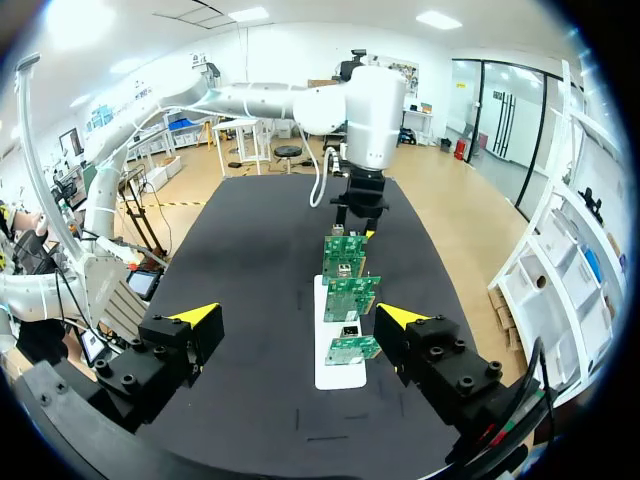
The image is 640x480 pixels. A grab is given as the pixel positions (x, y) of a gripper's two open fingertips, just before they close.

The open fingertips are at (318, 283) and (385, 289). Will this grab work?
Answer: Yes

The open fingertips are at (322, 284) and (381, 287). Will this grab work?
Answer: Yes

